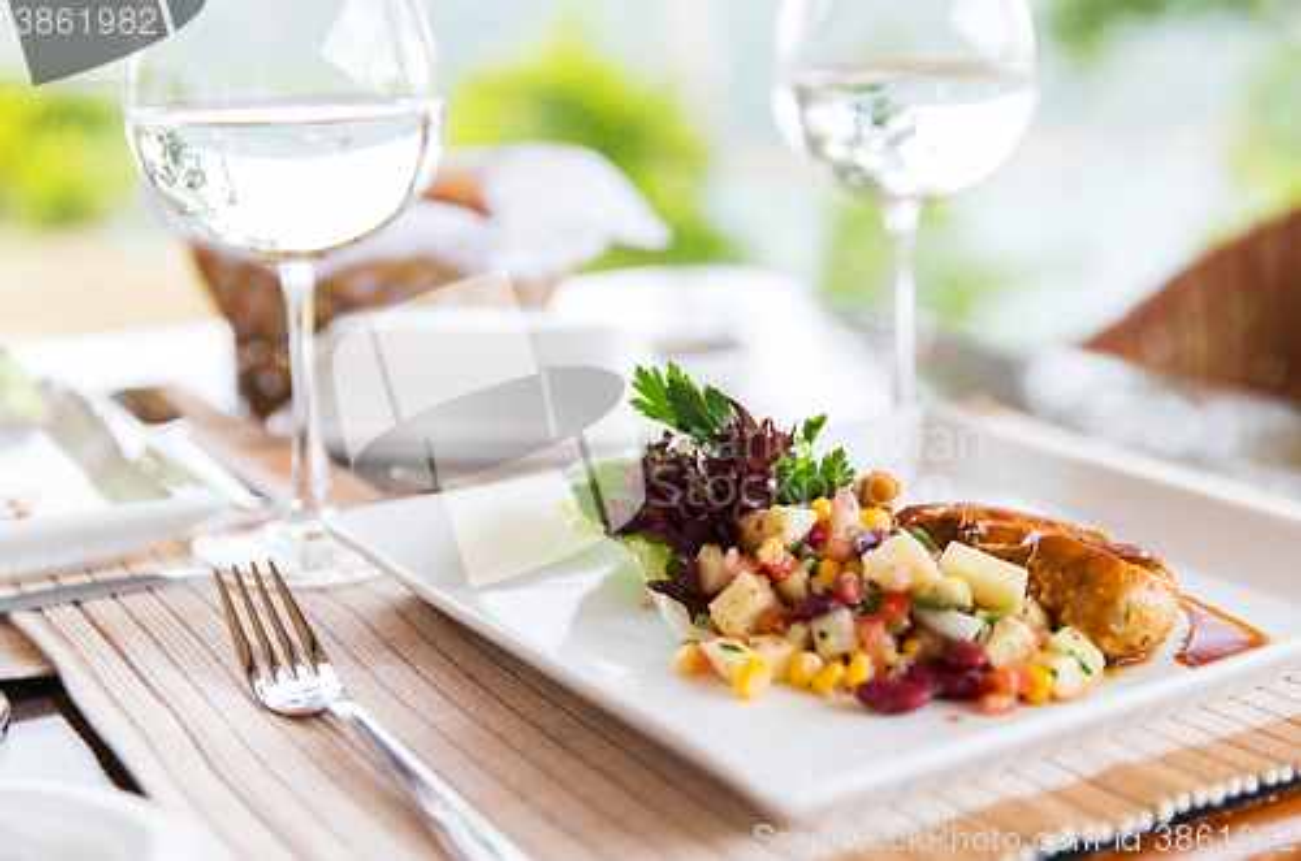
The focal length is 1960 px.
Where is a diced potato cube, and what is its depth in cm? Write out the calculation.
Pixel: (987, 578)
Edge pixels: (945, 550), (1023, 602)
Span in the image = sqrt((1023 - 945)**2 + (602 - 550)**2) = 94 px
True span ~ 2.8 cm
Distance from the camera = focal length * true span / span in the image = 1960 * 2.8 / 94 = 58.4 cm
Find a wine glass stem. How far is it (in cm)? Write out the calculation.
Pixel: (305, 394)
Edge pixels: (297, 261), (310, 518)
Span in the image = sqrt((310 - 297)**2 + (518 - 261)**2) = 257 px
True span ~ 9.7 cm
Distance from the camera = focal length * true span / span in the image = 1960 * 9.7 / 257 = 74.0 cm
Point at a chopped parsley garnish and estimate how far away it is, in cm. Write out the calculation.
Pixel: (680, 401)
Edge pixels: (633, 381), (727, 422)
Span in the image = sqrt((727 - 633)**2 + (422 - 381)**2) = 103 px
True span ~ 3.5 cm
Distance from the camera = focal length * true span / span in the image = 1960 * 3.5 / 103 = 66.6 cm
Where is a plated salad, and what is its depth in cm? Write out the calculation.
Pixel: (859, 568)
Edge pixels: (573, 485), (1151, 651)
Span in the image = sqrt((1151 - 573)**2 + (651 - 485)**2) = 601 px
True span ~ 18.2 cm
Distance from the camera = focal length * true span / span in the image = 1960 * 18.2 / 601 = 59.4 cm
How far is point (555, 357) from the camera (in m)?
0.828
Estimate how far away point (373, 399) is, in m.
0.865
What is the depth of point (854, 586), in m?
0.578
